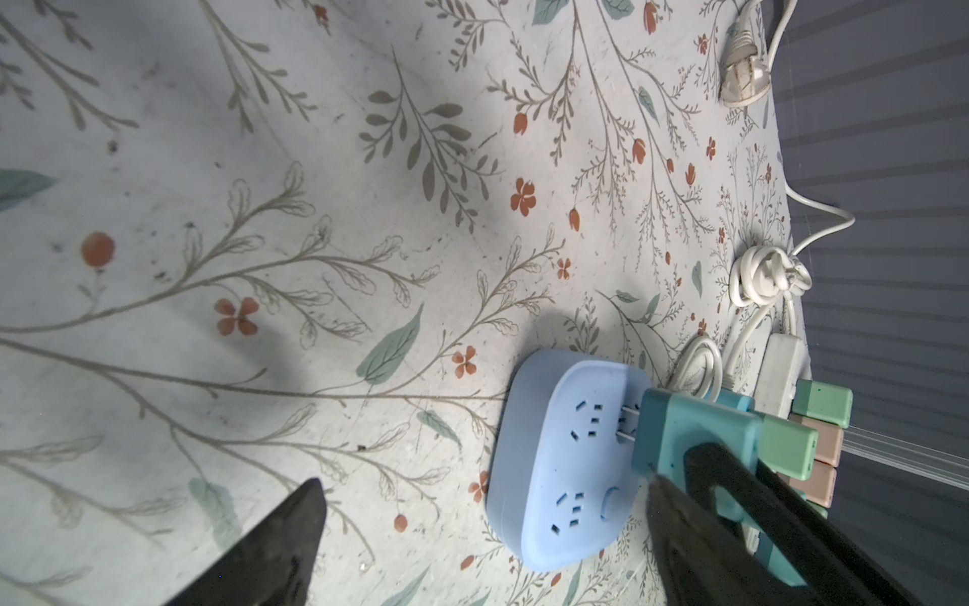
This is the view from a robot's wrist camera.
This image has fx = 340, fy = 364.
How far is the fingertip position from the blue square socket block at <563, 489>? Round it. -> That's about 8 cm.
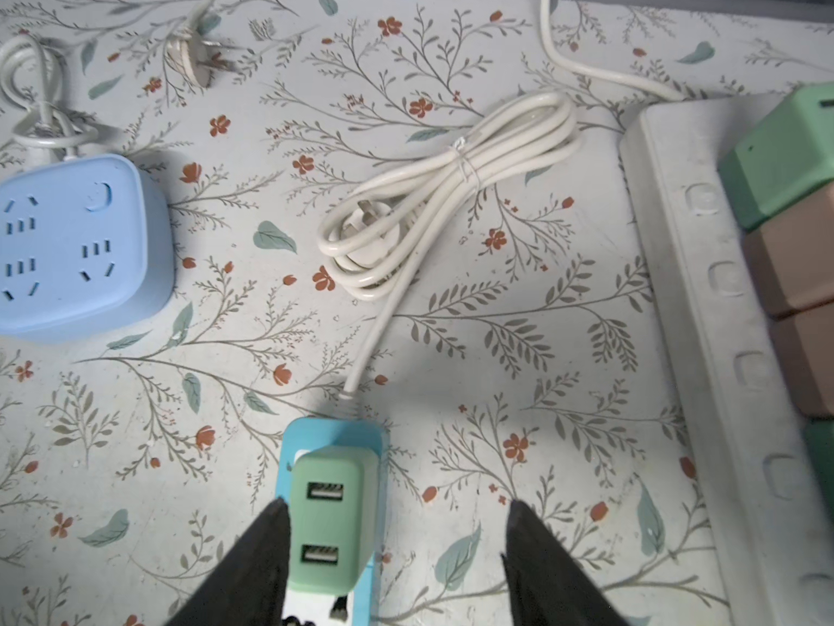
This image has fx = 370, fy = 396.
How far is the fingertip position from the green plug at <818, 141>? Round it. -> That's about 21 cm.
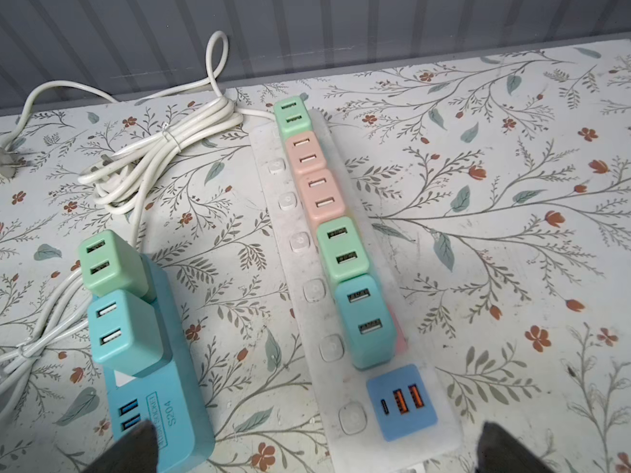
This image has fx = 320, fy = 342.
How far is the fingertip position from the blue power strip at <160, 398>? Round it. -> That's about 16 cm.
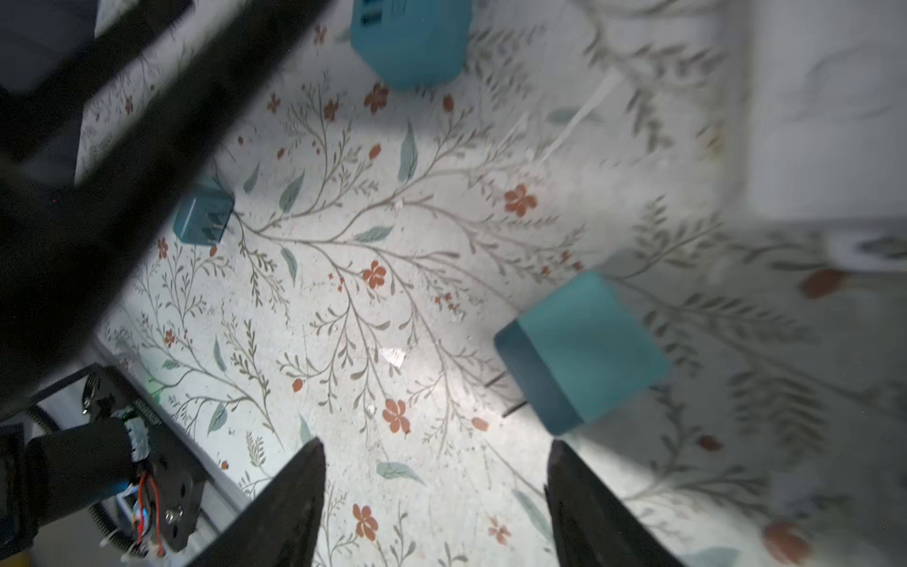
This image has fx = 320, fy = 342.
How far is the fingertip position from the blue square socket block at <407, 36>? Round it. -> That's about 16 cm.
